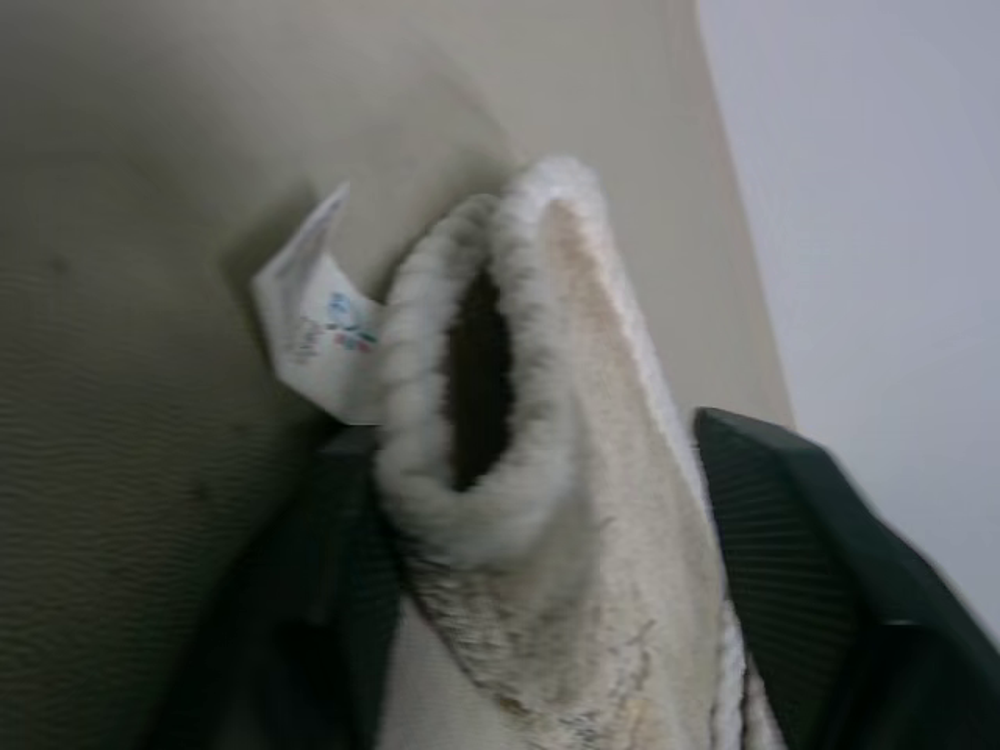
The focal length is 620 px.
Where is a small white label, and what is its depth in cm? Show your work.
Location: (319, 321)
Edge pixels: (298, 229), (351, 424)
Span in pixels = sqrt((351 - 298)**2 + (424 - 229)**2) = 202 px
Actual span ~ 2.7 cm
Distance from the camera = focal length * actual span / span in pixels = 620 * 2.7 / 202 = 8.3 cm
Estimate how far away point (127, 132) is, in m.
0.07
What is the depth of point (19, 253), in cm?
6.0
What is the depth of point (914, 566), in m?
0.07
